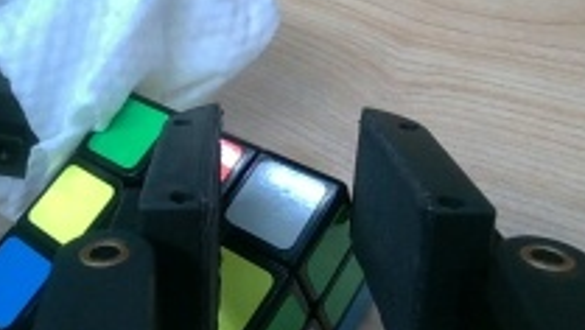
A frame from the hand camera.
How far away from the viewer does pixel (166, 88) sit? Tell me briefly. 13.6 cm or so.
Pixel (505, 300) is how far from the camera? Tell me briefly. Close to 7.0 cm.
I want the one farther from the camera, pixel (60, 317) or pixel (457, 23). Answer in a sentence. Pixel (457, 23) is further.
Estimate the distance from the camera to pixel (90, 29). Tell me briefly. Close to 12.3 cm.
